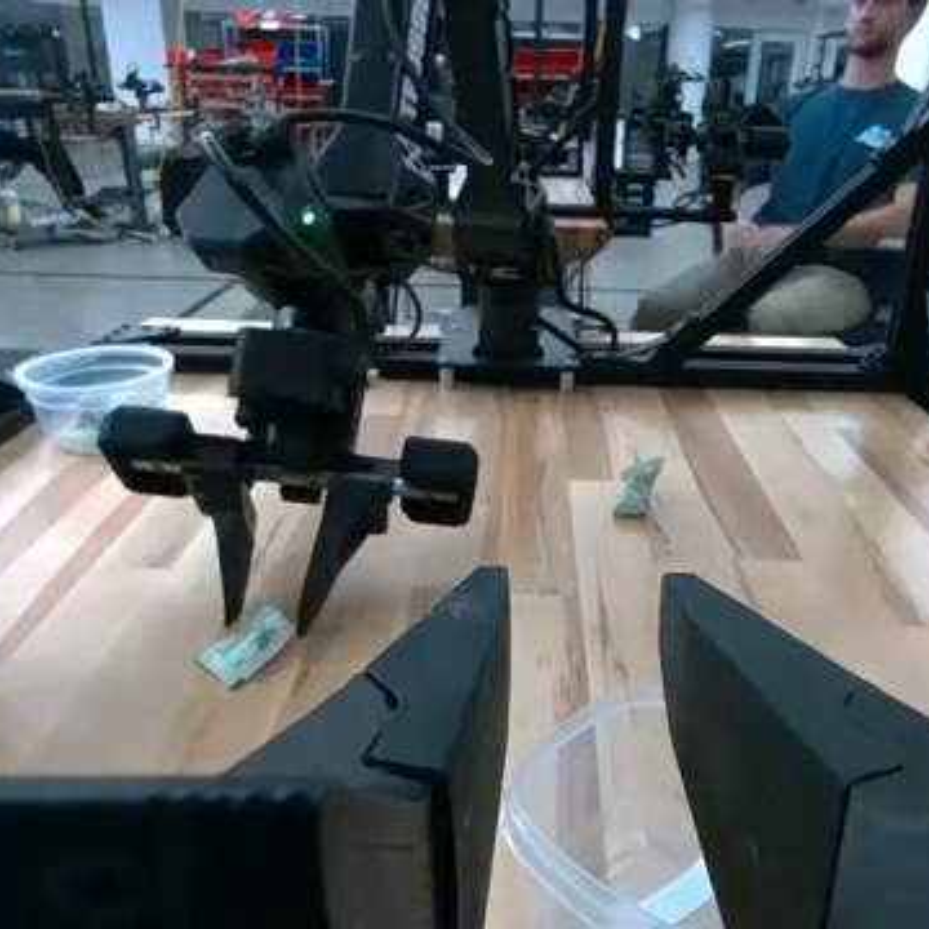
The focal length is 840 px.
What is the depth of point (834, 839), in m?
0.060
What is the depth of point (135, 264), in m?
4.314
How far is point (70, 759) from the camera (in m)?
0.327
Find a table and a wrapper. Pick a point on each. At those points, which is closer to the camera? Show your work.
Table: pixel (772, 491), depth ≈ 56.6 cm
Wrapper: pixel (246, 643), depth ≈ 39.4 cm
Depths: 39.4 < 56.6
Closer to the camera: wrapper
